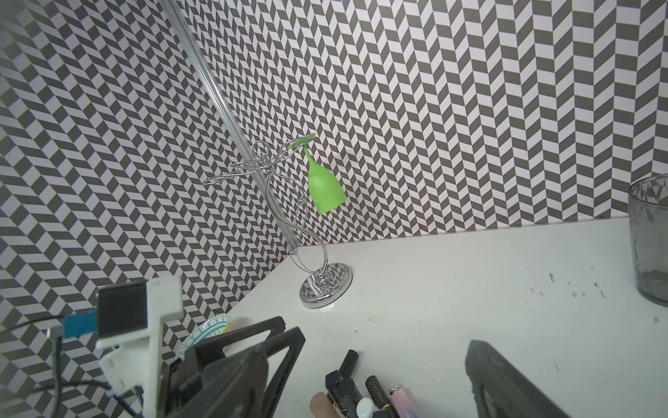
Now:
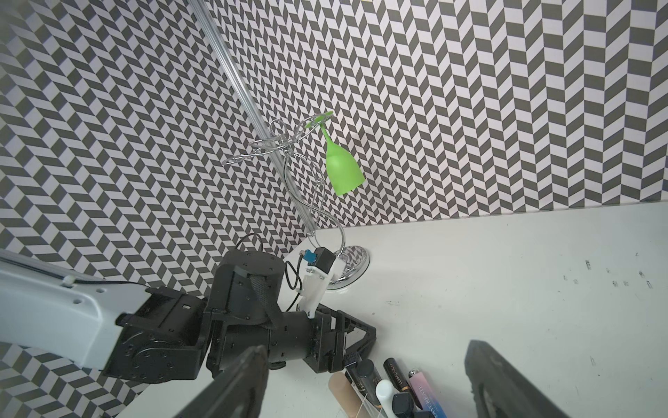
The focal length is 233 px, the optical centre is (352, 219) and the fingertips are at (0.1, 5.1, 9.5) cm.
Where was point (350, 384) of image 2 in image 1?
[332, 405]
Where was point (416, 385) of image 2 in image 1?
[397, 402]
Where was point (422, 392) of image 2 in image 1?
[403, 408]
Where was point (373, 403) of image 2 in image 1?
out of view
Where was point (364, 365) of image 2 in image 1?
[345, 385]
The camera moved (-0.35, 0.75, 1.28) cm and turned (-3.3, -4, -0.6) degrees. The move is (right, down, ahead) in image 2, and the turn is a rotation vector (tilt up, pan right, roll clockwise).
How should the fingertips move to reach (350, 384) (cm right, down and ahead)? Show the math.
Match in image 1: (332, 405)
Lens distortion: small
Without the rotation = (332, 405) rotated by (3.3, 4, 0.6) degrees = (347, 383)
Shift in x = 347 - 350 = -3 px, too small to triangulate
Estimated depth ≈ 28.2 cm
Right of the camera ≈ -0.3 cm
Down from the camera ≈ 18.6 cm
From the fingertips = (right, down, depth) - fingertips = (-0.3, 18.6, 28.2) - (0.1, 5.1, 9.5) = (-0.4, 13.5, 18.7) cm
Between the fingers? no
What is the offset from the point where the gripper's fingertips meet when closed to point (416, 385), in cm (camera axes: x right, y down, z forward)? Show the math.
Match in image 1: (397, 402)
Lens distortion: small
Without the rotation = (397, 402) rotated by (3.3, 4, 0.6) degrees = (410, 384)
Shift in x = 410 - 416 = -6 px, too small to triangulate
Estimated depth ≈ 30.0 cm
Right of the camera ≈ 8.2 cm
Down from the camera ≈ 19.9 cm
From the fingertips = (right, down, depth) - fingertips = (8.2, 19.9, 30.0) - (0.1, 5.1, 9.5) = (8.1, 14.8, 20.5) cm
Between the fingers? no
